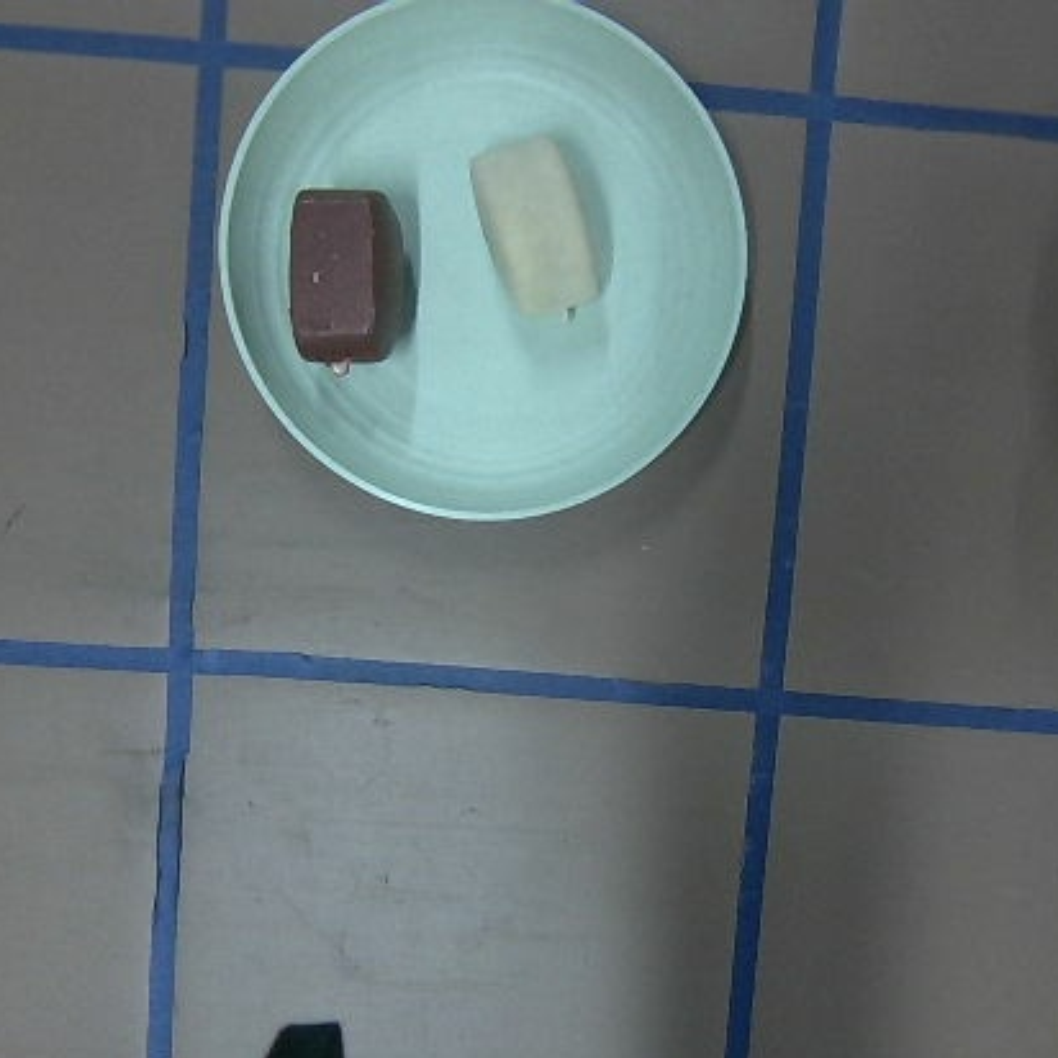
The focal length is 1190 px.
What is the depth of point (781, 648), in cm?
49.1
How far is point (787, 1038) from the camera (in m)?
0.503
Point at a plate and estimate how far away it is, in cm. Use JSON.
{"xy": [473, 435], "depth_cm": 47.6}
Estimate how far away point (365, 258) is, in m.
0.429
